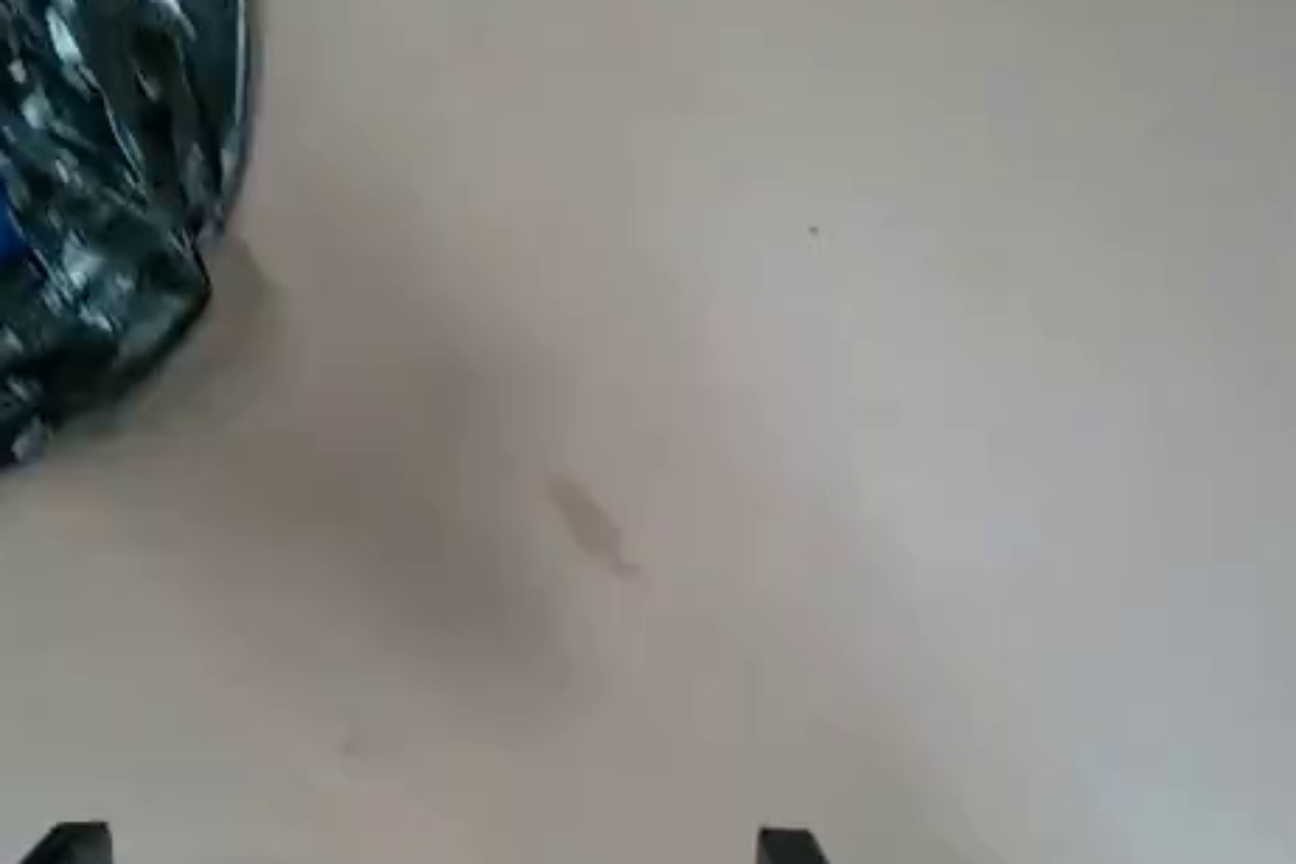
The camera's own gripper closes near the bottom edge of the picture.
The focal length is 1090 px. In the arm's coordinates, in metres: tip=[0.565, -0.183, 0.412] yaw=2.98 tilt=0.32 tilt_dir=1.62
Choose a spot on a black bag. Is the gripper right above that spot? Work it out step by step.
Black bag: at (21, 279)
Spot straight below the gripper: (434, 232)
Offset right in the image ~ -0.196 m
Offset up in the image ~ -0.013 m
Image right, in the arm's axes = (cos(yaw), sin(yaw)) = (cos(2.98), sin(2.98)) = (-0.987, 0.161)
Image up, in the arm's axes = (-sin(yaw), cos(yaw)) = (-0.161, -0.987)
Move = offset right * image right + offset up * image up = -0.196 * (-0.987, 0.161) + (-0.013) * (-0.161, -0.987) = (0.196, -0.019) m
Goal = tip + move = (0.565, -0.183) + (0.196, -0.019) = (0.761, -0.202) m
Length of the move = sqrt(0.196**2 + (-0.019)**2) = 0.197 m
Lined up (within 0.02 m)? 0.197 >= 0.02, so no
